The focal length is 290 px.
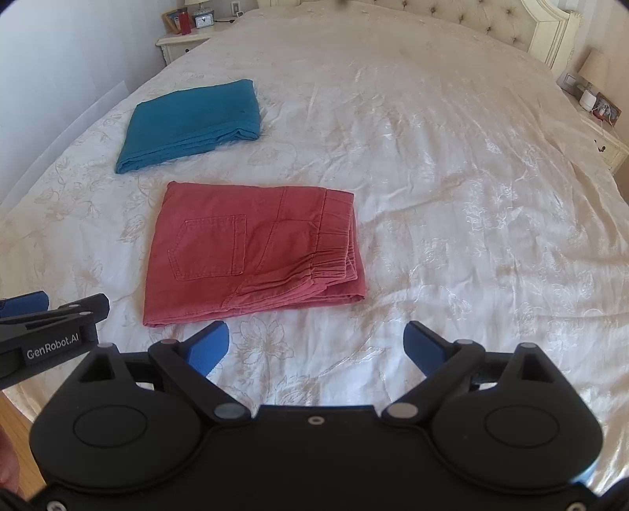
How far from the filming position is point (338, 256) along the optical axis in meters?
0.377

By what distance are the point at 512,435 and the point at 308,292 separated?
0.332 m

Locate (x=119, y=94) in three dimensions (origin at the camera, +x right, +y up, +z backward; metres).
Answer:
(-1.097, 0.902, -1.125)

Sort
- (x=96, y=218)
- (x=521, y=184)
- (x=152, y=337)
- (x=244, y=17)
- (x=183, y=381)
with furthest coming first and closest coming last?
(x=244, y=17) → (x=521, y=184) → (x=96, y=218) → (x=152, y=337) → (x=183, y=381)

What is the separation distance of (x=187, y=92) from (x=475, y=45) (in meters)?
1.202

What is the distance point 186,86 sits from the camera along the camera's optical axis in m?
0.663

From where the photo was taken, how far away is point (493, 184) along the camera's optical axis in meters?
0.513

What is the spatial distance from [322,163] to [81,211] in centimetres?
48.9

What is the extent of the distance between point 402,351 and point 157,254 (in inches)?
14.55

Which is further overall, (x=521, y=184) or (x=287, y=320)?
(x=521, y=184)

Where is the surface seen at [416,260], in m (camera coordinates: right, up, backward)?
(0.144, -0.001, -0.419)

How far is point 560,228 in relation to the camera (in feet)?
1.494

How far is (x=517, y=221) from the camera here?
46.4 centimetres

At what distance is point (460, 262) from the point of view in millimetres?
418

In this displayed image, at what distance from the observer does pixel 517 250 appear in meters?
0.430

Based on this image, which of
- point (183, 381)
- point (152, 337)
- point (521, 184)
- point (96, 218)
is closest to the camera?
point (183, 381)

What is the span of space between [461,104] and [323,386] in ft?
2.654

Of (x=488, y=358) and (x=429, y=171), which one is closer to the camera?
(x=488, y=358)

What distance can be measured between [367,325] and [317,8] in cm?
145.8

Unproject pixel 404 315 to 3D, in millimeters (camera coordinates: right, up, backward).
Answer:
(113, -75, -376)

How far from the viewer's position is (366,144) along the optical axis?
549 millimetres

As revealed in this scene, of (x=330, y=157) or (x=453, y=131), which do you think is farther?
(x=453, y=131)

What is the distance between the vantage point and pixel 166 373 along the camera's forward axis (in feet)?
0.226
